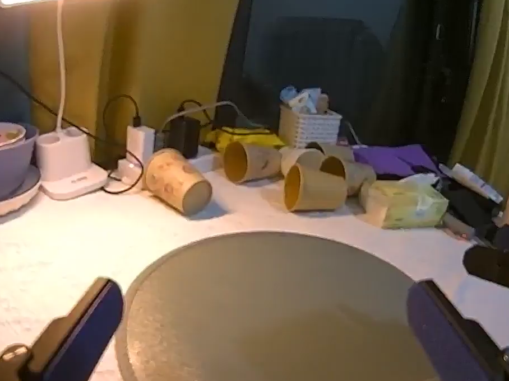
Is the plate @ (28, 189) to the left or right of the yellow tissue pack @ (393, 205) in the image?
Left.
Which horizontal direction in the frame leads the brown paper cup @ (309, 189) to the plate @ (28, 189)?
Left.
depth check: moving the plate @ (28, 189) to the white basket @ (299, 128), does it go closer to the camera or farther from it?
Farther.
